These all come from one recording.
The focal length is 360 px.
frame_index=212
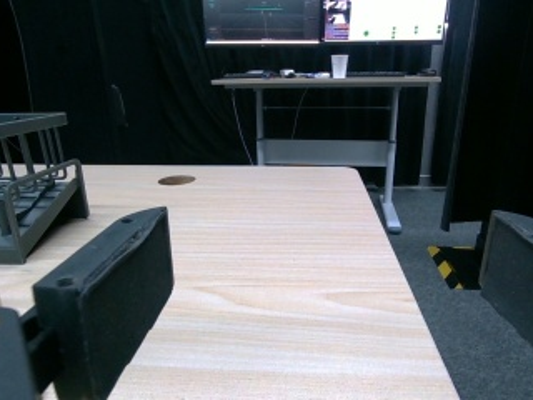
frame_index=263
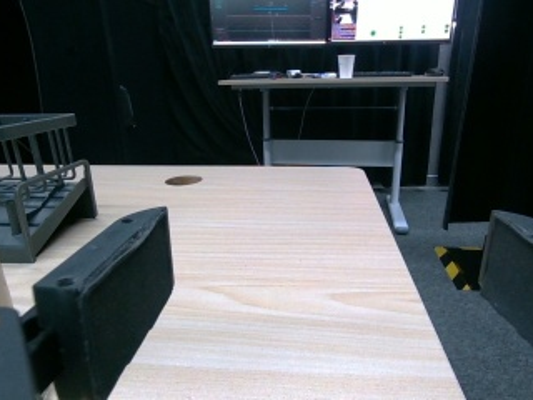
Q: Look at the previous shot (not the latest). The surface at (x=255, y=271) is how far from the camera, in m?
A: 0.27 metres.
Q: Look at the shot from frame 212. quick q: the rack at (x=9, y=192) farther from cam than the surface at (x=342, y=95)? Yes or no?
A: No.
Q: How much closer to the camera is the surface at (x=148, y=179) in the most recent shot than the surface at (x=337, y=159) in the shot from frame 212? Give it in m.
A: 1.54 metres.
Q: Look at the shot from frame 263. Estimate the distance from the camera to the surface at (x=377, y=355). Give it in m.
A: 0.18 metres.
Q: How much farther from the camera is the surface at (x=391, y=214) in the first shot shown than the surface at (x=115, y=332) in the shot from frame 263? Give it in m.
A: 1.83 metres.
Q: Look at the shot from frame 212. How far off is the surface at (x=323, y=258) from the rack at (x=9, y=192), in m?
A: 0.24 metres.
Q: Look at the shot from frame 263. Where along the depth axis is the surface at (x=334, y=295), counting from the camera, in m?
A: 0.23 metres.
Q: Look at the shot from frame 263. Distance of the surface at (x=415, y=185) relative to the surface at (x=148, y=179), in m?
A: 2.18 metres.
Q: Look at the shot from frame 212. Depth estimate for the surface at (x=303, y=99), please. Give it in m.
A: 2.16 metres.
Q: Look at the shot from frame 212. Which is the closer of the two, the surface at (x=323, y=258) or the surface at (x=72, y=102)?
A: The surface at (x=323, y=258).
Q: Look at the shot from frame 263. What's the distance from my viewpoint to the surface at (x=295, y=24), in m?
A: 1.90 metres.
